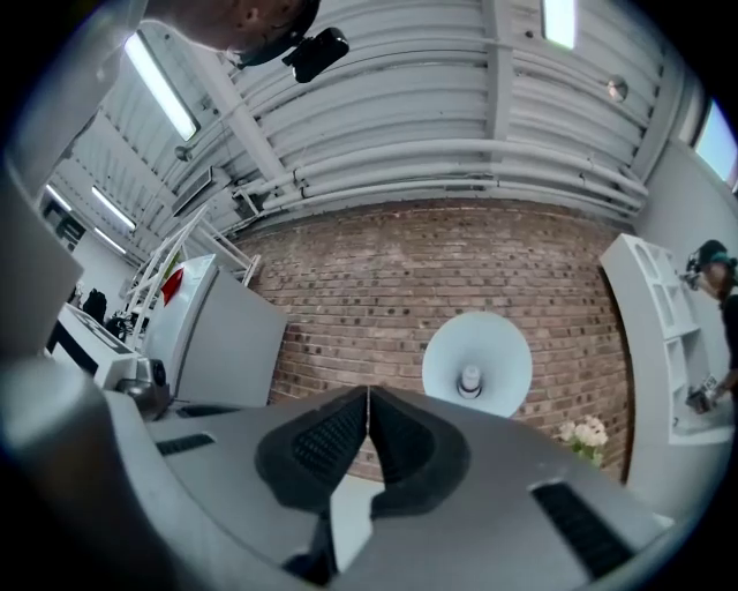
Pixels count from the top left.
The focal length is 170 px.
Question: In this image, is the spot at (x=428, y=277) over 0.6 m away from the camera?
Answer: yes

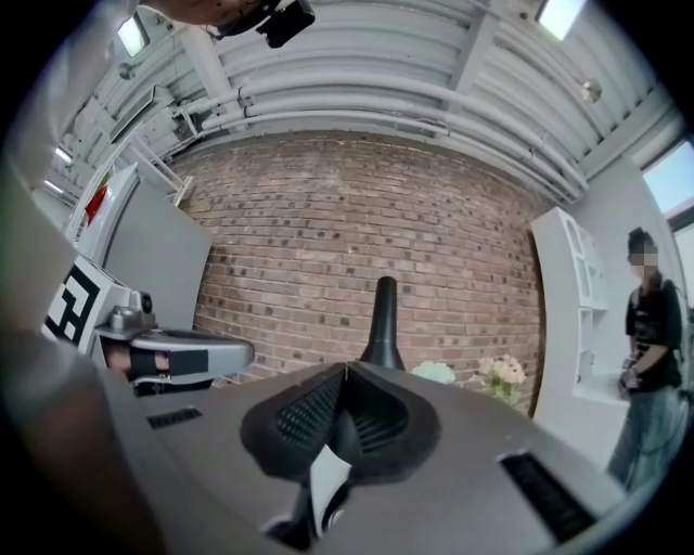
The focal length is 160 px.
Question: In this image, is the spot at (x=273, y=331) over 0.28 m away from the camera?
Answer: yes

